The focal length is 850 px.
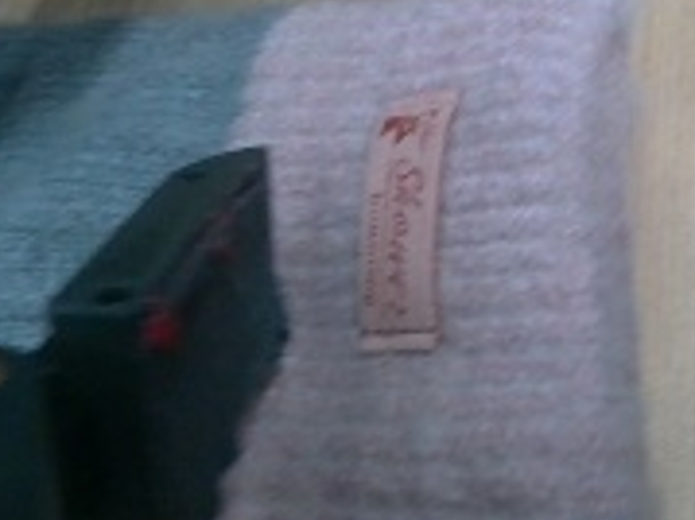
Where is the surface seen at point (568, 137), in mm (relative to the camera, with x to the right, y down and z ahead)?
(33, -18, 122)

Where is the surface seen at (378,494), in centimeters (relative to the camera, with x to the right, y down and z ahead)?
(0.5, 3.0, 11.4)

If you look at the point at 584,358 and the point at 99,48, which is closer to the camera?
the point at 584,358

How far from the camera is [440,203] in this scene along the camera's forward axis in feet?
0.404

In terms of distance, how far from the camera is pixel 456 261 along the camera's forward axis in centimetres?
12.0

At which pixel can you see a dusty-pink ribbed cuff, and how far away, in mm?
(452, 300), 119 mm

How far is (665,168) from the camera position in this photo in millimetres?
128

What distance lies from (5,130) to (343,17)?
0.069 m

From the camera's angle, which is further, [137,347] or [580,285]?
[580,285]

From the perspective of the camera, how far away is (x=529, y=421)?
0.363ft

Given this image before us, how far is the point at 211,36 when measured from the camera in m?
0.165

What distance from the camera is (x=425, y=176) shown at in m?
0.125

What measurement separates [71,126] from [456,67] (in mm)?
74

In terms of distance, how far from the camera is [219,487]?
0.084 m

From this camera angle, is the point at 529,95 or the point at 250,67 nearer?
the point at 529,95

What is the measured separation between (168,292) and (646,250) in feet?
0.260

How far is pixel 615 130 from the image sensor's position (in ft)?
0.429

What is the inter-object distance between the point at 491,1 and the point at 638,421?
7.4 centimetres
